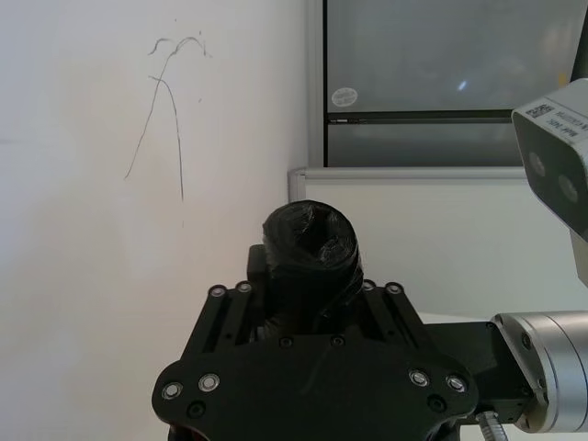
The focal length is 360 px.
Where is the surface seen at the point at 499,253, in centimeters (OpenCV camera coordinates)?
(48.0, 7.3, 83.7)

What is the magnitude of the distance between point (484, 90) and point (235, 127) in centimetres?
94.2

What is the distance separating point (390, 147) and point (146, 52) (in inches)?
39.10

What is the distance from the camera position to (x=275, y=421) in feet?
0.307

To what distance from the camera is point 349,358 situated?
0.112m

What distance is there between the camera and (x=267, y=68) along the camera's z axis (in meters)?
0.589

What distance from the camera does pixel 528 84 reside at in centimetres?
106.3

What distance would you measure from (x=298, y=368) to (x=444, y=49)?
117.8 centimetres

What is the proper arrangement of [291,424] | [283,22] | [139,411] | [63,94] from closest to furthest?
[291,424]
[63,94]
[139,411]
[283,22]

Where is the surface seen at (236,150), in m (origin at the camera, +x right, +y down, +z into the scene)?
(-0.073, -0.093, 0.468)

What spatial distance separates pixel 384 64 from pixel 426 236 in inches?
22.16

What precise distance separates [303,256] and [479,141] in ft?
3.857

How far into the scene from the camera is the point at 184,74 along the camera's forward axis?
1.034 feet

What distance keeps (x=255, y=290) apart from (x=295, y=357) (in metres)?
0.045

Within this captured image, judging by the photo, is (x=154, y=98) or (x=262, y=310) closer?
(x=262, y=310)

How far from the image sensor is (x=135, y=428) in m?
0.297

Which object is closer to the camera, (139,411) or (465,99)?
(139,411)

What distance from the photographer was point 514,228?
81.8cm

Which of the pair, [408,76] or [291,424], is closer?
[291,424]

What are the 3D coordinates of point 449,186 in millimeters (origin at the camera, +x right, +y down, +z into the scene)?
(344, -77, 793)

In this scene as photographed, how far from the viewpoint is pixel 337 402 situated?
0.320ft

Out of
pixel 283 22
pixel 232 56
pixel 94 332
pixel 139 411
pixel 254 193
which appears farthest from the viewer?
pixel 283 22

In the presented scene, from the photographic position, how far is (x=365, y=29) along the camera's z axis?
3.439 ft
